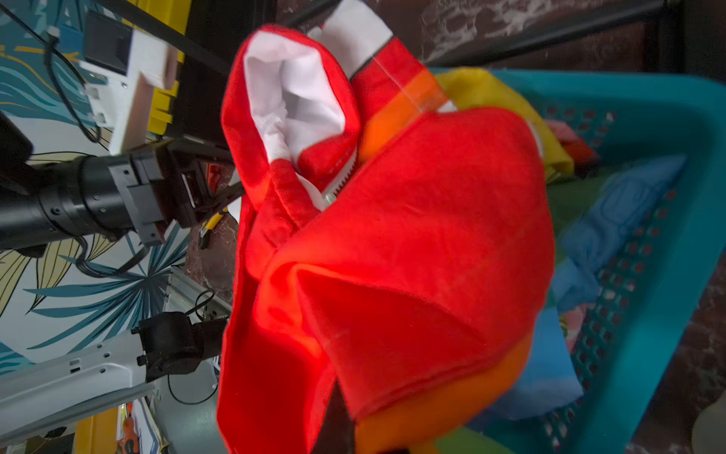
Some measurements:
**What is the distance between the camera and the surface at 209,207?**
Its depth is about 23 centimetres.

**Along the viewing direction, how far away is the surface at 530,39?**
It's 24 centimetres away.

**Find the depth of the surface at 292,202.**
Roughly 17 centimetres from the viewpoint.

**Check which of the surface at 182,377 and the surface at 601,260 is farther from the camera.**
That's the surface at 182,377.

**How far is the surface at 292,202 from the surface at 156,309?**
roughly 75 centimetres

